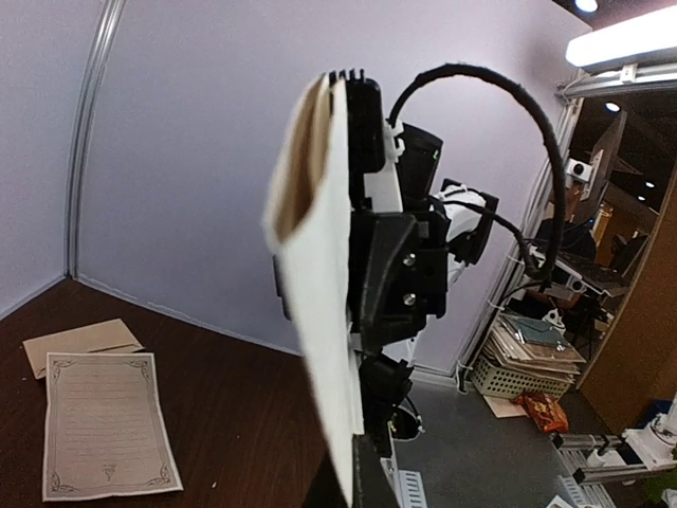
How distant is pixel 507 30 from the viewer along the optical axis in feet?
1.894

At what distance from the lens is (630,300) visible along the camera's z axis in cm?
223.5

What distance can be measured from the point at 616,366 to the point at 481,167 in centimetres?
256.0

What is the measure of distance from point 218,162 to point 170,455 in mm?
539

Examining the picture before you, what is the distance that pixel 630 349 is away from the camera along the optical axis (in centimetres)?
207.2

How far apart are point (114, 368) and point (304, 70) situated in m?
0.626

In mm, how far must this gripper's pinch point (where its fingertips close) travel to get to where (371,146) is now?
140

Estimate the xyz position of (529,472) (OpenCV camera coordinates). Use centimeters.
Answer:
(35.7, 40.7, 55.8)

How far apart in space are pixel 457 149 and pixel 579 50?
317 mm

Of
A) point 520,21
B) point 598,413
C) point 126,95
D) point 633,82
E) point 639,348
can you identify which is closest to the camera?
point 633,82

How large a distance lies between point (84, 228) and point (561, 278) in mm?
1173

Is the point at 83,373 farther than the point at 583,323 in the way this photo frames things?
No

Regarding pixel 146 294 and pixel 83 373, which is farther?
pixel 146 294

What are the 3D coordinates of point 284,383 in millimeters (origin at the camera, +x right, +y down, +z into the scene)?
(-121, 225, 645)

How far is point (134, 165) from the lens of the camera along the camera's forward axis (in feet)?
2.174

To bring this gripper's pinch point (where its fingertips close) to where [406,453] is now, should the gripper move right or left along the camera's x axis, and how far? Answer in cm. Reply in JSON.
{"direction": "right", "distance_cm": 10.0}

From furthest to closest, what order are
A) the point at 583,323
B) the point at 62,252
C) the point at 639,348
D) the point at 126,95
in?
1. the point at 583,323
2. the point at 639,348
3. the point at 62,252
4. the point at 126,95

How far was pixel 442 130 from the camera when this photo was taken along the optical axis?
2.135ft

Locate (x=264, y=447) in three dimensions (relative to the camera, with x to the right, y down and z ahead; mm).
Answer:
(-126, 277, 485)

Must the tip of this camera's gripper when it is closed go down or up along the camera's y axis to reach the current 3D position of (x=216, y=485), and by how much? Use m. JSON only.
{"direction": "down", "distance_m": 0.241}

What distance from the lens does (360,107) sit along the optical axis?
16.3cm

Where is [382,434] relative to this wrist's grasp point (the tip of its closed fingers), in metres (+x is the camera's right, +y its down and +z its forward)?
(0.059, 0.241, 0.478)

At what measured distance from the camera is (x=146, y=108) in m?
0.625

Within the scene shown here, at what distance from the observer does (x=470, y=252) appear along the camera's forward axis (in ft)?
1.765

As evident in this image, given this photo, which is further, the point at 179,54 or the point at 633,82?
the point at 179,54

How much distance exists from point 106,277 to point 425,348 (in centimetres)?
80.0

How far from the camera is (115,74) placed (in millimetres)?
596
